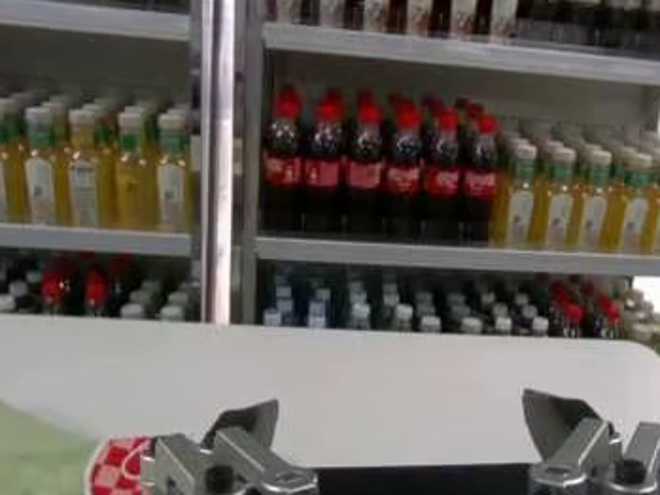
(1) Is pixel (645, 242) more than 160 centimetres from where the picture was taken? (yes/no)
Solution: No
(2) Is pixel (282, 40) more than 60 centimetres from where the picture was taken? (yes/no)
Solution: Yes
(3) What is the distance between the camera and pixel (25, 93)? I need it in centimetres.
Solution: Looks like 120.9 centimetres.
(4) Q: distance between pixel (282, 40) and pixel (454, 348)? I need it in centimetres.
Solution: roughly 67.0 centimetres
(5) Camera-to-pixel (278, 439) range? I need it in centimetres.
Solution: The camera is 43.6 centimetres from pixel (278, 439).
